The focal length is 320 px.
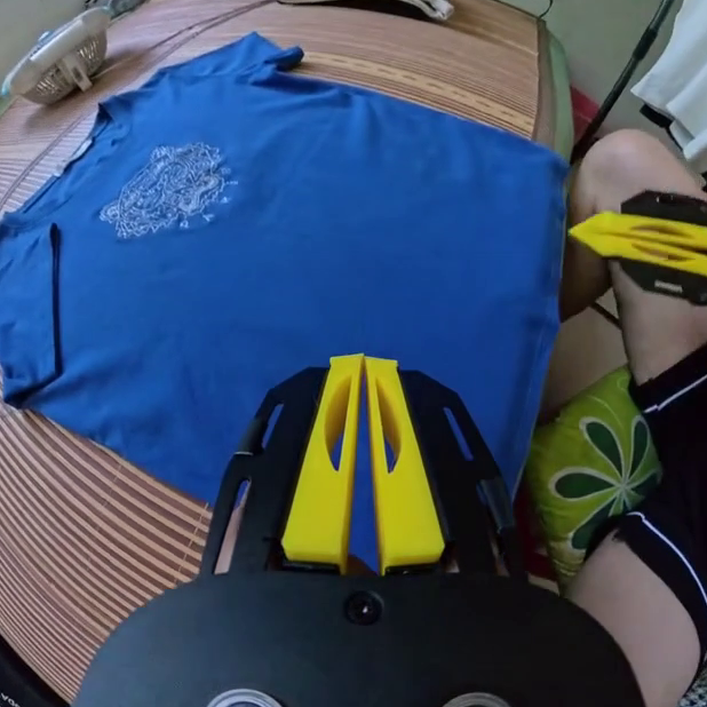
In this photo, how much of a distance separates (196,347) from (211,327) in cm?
2.4

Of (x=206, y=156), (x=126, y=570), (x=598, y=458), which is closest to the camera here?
(x=126, y=570)

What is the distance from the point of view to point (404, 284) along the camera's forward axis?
0.34 meters

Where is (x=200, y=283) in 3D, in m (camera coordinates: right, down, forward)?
(-0.162, -0.076, 0.316)

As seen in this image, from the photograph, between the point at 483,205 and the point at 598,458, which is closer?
the point at 483,205

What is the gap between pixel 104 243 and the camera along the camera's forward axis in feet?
1.06

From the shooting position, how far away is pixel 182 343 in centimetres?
29.4

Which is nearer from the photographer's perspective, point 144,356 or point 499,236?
point 144,356

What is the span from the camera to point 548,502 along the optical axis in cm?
47.5

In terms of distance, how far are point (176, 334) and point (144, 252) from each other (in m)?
0.12

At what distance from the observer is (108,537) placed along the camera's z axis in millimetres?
230

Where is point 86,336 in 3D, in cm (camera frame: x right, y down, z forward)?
(-29.6, -2.0, 28.4)

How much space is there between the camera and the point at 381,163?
392 mm

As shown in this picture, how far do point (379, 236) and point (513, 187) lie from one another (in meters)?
0.24

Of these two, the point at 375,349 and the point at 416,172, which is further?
the point at 416,172

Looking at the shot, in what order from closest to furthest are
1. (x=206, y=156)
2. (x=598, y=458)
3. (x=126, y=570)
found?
(x=126, y=570), (x=206, y=156), (x=598, y=458)

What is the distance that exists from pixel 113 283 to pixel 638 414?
3.126 feet

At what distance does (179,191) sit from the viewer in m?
0.35

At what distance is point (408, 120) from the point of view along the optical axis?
427 millimetres

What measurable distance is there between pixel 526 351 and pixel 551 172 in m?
0.34

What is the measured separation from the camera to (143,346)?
28.9cm

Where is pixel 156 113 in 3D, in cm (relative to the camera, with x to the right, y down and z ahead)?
(-34.8, -42.7, 41.2)

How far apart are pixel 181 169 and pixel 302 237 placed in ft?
0.73
